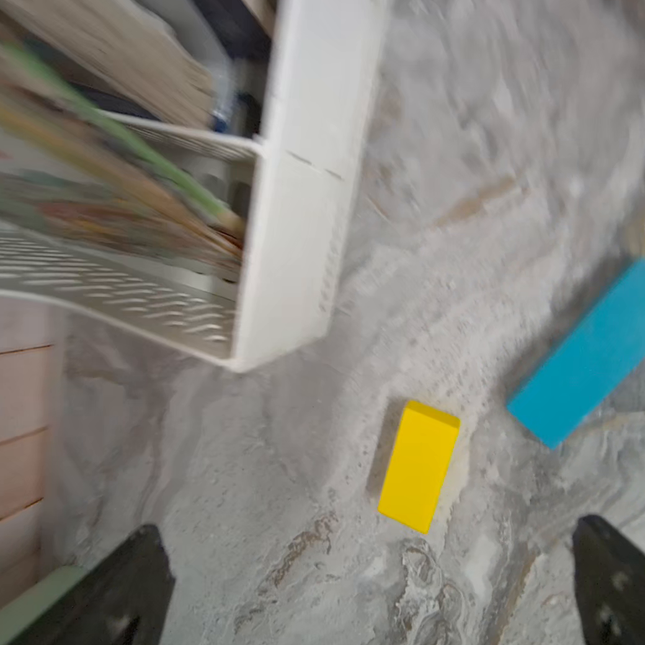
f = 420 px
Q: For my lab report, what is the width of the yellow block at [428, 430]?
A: Approximately 0.029 m.
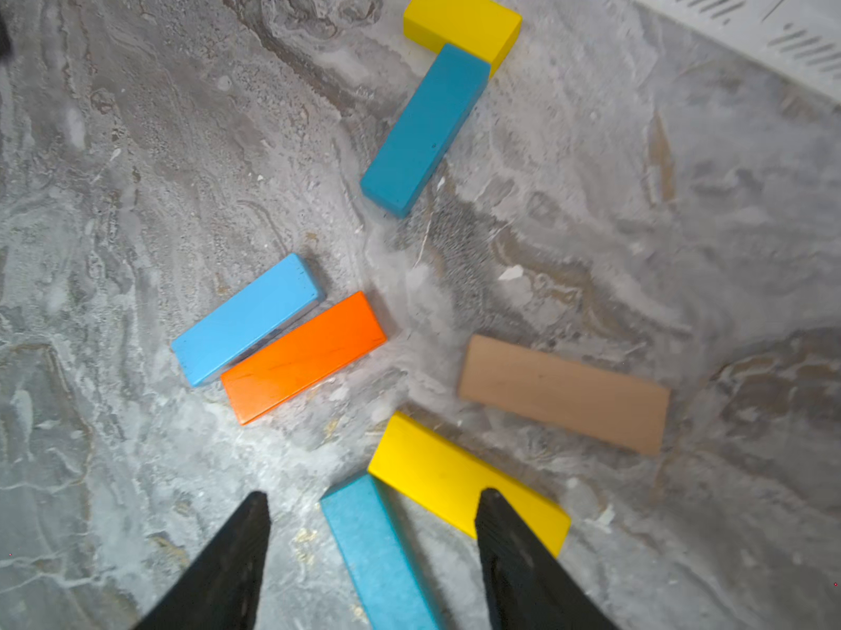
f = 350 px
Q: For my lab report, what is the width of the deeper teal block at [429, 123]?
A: Approximately 0.032 m.
